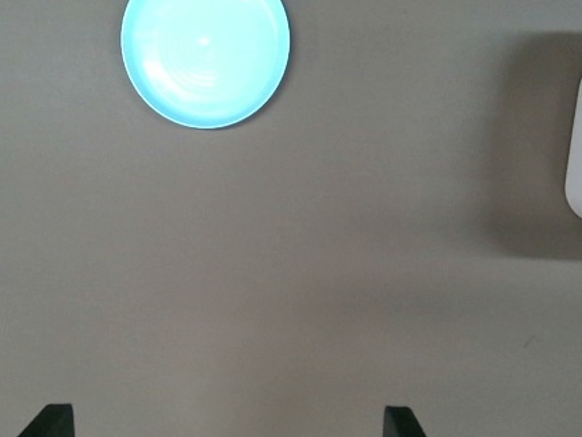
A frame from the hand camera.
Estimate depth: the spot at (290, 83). Around 603 mm.
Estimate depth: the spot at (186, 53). Around 588 mm.
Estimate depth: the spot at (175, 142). Around 611 mm.
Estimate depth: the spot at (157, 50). Around 586 mm.
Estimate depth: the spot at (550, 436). Around 686 mm.
